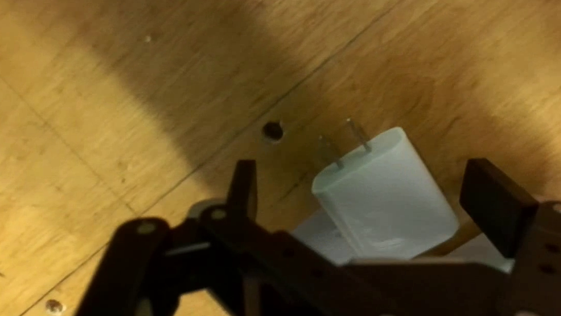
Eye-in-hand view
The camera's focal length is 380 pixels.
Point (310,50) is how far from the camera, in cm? 15.7 cm
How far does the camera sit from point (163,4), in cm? 16.1 cm
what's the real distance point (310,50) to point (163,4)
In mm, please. 65 mm
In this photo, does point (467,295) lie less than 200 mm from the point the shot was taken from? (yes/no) Yes
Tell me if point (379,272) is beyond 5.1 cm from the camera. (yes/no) Yes
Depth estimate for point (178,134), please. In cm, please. 17.7 cm
